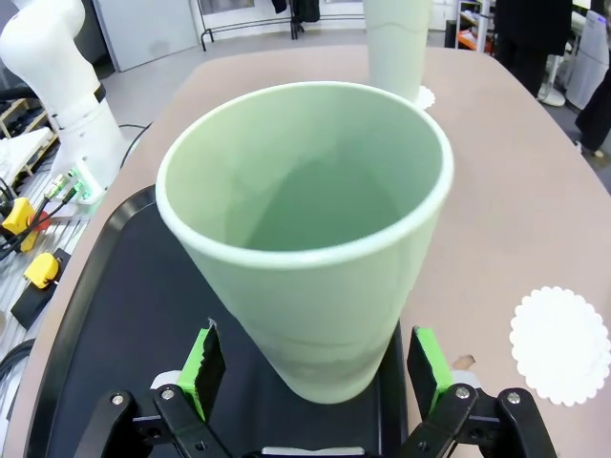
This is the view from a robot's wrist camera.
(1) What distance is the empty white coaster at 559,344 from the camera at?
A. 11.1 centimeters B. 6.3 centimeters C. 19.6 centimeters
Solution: C. 19.6 centimeters
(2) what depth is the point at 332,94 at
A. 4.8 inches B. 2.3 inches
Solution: A. 4.8 inches
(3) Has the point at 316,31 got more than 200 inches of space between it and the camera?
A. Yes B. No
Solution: B. No
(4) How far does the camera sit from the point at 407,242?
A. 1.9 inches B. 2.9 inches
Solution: B. 2.9 inches
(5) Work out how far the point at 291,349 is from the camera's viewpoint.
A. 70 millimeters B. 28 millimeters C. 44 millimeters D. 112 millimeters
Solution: D. 112 millimeters
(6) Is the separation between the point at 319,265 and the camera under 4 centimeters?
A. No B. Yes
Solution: A. No
